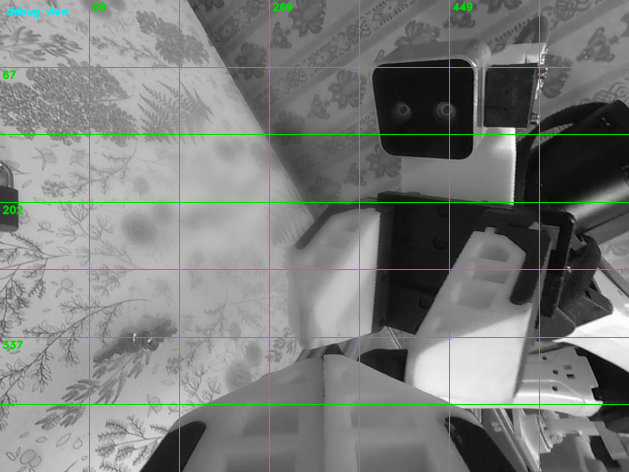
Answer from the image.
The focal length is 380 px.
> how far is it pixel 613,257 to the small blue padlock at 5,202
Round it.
80 cm
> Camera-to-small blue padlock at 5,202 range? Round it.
30 cm
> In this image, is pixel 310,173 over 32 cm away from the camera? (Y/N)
Y
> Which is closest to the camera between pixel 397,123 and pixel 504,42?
pixel 397,123
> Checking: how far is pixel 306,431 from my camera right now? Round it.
6 cm
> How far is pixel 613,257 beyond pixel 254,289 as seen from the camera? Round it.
10 cm
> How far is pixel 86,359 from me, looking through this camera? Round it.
32 cm
